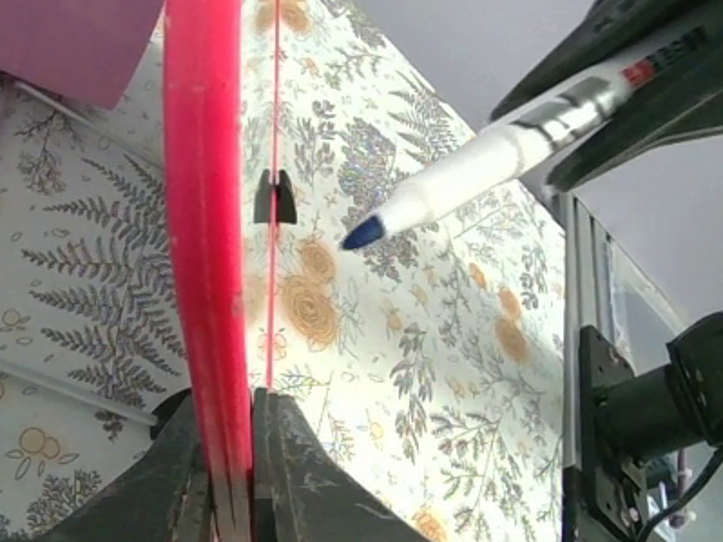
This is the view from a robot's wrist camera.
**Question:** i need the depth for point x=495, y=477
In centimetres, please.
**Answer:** 50.2 centimetres.

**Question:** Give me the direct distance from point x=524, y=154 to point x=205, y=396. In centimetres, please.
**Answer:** 7.1 centimetres.

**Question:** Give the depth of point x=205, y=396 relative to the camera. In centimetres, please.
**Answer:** 8.7 centimetres.

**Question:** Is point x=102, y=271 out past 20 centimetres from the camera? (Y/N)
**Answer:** Y.

